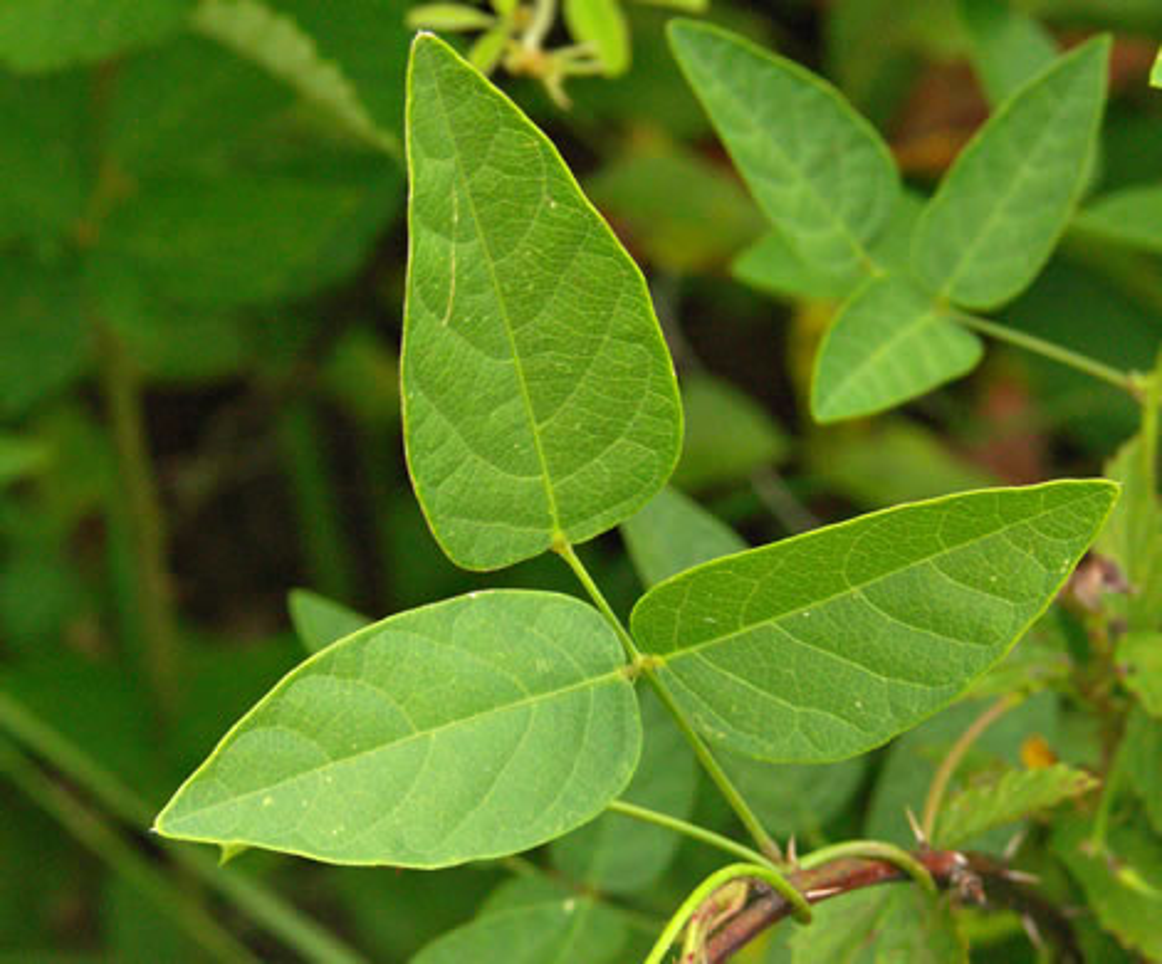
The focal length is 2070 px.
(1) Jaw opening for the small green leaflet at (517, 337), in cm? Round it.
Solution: around 2cm
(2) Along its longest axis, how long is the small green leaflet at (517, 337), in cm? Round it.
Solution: around 5cm
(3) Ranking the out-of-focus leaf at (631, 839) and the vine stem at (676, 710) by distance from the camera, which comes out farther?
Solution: the out-of-focus leaf
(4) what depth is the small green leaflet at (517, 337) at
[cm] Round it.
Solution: around 19cm
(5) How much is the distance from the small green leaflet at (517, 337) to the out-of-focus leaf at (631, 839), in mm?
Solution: around 103mm
